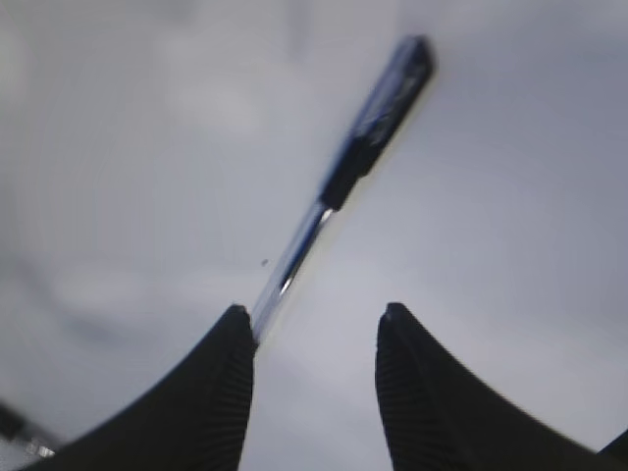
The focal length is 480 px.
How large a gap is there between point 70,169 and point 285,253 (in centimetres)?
9.9

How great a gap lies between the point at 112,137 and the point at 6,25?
5.7 cm

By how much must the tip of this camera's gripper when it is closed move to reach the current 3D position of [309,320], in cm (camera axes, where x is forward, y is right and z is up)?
(10.3, -0.2, -2.3)

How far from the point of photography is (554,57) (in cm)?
17.2

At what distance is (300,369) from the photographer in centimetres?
23.5

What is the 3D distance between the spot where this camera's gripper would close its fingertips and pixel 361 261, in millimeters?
92

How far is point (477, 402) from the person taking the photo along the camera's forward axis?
0.07m

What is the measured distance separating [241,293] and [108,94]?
102mm

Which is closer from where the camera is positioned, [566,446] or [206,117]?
[566,446]

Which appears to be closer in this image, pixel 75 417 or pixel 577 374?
pixel 577 374

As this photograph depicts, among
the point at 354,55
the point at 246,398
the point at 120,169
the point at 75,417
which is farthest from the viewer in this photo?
the point at 75,417

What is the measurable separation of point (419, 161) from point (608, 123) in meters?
0.07

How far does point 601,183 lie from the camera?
0.615ft

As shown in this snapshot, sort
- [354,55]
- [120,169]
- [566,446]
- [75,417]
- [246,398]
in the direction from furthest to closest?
[75,417]
[120,169]
[354,55]
[246,398]
[566,446]

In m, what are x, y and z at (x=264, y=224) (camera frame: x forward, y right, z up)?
(0.208, -0.023, -0.003)

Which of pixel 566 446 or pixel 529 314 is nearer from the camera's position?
pixel 566 446

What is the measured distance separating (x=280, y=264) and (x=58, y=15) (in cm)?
13.2

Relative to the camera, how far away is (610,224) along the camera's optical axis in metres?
0.19

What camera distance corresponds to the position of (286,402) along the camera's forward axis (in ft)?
0.80

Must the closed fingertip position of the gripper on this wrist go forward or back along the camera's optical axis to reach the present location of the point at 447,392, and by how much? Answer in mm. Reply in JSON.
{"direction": "back", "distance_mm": 43}

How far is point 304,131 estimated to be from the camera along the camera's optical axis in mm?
192

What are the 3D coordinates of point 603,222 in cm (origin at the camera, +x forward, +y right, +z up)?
(19.3, 11.4, -0.2)

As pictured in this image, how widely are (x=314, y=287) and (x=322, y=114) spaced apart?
7.8cm

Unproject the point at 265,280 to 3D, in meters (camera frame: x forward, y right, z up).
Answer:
(0.219, -0.023, -0.029)

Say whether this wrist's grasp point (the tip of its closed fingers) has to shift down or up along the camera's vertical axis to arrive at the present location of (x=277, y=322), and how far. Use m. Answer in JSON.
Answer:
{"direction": "down", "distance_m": 0.024}

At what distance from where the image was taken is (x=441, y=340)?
8.74 inches

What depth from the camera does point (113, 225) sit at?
216 millimetres
